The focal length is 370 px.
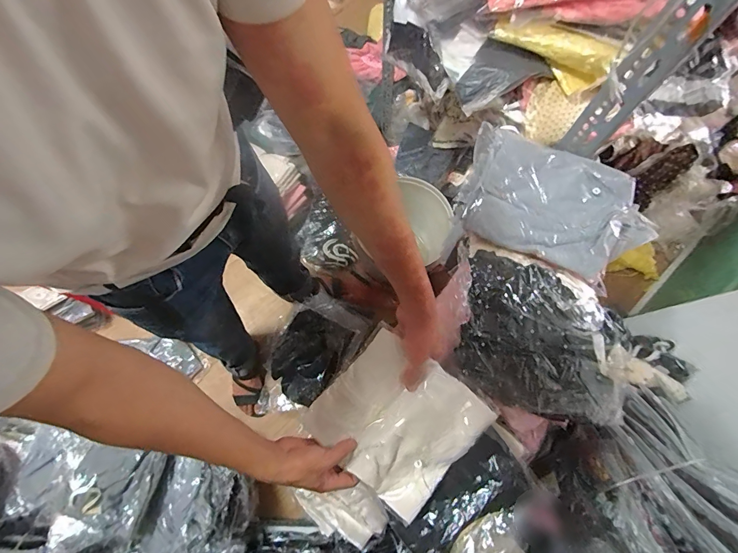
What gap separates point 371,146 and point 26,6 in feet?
0.881

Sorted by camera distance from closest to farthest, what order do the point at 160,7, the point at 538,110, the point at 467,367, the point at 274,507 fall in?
the point at 160,7, the point at 467,367, the point at 538,110, the point at 274,507

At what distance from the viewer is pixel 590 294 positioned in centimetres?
63.1

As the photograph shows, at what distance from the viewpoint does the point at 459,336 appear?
24.74 inches

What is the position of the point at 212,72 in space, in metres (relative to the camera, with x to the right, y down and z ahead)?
(-0.110, -0.144, 0.260)

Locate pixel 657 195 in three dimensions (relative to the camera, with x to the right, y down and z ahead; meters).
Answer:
(1.071, -0.299, 1.371)

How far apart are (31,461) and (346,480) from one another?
1050 mm

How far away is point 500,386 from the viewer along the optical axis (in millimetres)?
596

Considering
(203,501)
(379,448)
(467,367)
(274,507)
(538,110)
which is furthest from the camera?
(274,507)

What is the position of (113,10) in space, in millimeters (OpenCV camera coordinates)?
(-129, -135, 187)

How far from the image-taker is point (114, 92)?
8.56 inches

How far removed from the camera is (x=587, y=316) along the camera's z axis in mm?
586

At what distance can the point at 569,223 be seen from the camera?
65.5cm

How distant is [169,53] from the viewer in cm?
22.2

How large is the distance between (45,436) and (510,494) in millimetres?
1233

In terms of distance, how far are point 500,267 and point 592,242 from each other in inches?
7.07

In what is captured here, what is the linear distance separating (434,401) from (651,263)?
125.8cm

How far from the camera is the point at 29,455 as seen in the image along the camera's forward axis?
1.035 m

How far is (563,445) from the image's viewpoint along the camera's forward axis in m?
0.702

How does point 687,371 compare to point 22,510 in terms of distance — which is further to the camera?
point 22,510

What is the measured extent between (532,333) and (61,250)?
1.917 feet

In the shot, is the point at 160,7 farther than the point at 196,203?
No

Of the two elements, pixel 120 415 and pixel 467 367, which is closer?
pixel 120 415
